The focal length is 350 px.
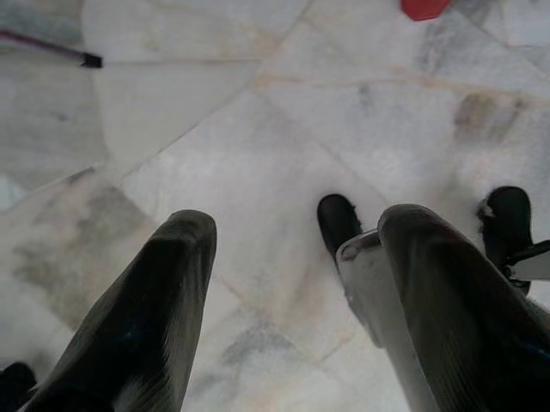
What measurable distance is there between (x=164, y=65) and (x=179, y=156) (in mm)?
174

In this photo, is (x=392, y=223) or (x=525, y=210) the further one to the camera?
(x=525, y=210)

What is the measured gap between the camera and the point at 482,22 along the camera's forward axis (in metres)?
0.602

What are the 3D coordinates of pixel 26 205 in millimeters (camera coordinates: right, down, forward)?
(-522, -2, 716)

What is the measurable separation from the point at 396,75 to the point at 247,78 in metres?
0.267

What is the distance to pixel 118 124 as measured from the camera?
2.226ft

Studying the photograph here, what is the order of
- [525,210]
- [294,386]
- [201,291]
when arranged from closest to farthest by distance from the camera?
[201,291] → [525,210] → [294,386]

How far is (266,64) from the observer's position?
64.1 centimetres

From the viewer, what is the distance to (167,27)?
25.81 inches

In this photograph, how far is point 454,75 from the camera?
61.3cm

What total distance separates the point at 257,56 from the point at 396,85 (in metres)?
0.256

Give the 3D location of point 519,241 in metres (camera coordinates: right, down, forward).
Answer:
(0.386, 0.056, 0.565)

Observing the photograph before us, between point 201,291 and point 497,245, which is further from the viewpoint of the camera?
point 497,245

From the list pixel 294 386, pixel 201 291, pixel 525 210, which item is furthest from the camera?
pixel 294 386

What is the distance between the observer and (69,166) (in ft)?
2.289

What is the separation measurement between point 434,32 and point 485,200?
0.309 m

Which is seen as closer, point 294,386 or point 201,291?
point 201,291

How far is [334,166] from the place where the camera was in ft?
2.104

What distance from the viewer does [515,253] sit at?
21.72 inches

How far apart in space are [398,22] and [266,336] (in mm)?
620

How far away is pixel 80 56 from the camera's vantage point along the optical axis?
0.648 metres

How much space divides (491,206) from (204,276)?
25.62 inches

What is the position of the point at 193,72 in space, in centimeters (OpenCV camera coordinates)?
(-16.1, -25.1, 65.5)
